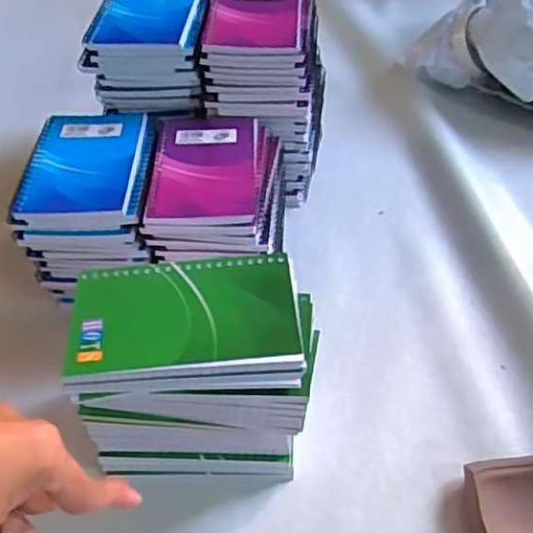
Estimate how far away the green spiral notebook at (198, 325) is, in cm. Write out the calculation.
Edges: (68, 328), (301, 320)
Real span ~ 13.7 cm
Span in the image = sqrt((301 - 68)**2 + (328 - 320)**2) = 233 px
Focal length ~ 660 px
Distance = focal length * real span / span in the image = 660 * 13.7 / 233 = 38.8 cm
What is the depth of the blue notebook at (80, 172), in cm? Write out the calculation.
Edges: (19, 183), (141, 183)
Real span ~ 9.8 cm
Span in the image = 141 - 19 = 122 px
Distance = focal length * real span / span in the image = 660 * 9.8 / 122 = 53.0 cm
